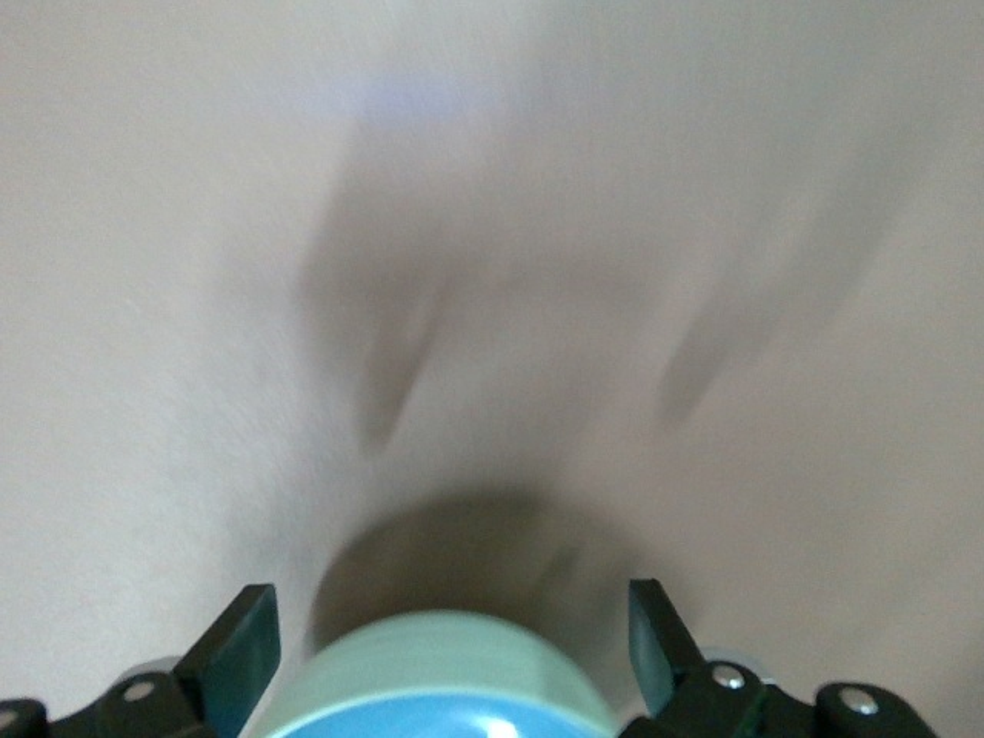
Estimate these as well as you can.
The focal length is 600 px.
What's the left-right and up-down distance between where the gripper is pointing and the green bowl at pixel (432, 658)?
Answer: 0.6 cm to the left, then 1.7 cm down.
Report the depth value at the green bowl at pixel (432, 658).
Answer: About 15.9 cm.
